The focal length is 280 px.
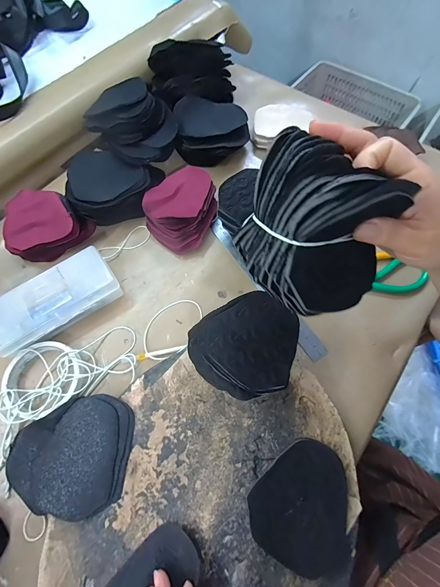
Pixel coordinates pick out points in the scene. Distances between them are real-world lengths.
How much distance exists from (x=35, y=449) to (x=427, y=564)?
39.2cm

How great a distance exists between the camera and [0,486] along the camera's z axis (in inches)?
12.19

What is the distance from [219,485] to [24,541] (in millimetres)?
211

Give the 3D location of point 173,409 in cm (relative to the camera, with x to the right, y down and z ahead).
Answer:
(-5.5, 13.6, 32.8)

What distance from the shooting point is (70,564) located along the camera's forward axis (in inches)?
10.66

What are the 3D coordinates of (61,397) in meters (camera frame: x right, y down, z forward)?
(-0.188, 0.124, 0.333)

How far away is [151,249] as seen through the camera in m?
0.428

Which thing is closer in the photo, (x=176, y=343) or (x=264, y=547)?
(x=264, y=547)

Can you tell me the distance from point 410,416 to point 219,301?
84.4cm

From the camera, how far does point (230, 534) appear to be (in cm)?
27.8

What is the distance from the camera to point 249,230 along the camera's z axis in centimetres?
22.3

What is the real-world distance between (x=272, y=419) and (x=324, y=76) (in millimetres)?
1476

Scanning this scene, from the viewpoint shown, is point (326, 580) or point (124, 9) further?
point (124, 9)

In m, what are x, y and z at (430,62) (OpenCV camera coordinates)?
(0.768, -0.843, 1.025)

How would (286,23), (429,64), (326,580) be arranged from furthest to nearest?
(286,23) > (429,64) > (326,580)

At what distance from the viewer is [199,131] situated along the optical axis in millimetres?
458

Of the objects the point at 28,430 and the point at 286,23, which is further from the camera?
the point at 286,23

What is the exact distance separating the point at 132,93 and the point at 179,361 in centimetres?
40.4

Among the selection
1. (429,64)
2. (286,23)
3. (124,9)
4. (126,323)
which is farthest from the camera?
(286,23)

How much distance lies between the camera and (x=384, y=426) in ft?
3.033

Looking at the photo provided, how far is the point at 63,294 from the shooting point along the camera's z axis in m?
0.353

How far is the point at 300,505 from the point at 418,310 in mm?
272

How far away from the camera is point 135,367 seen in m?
0.359
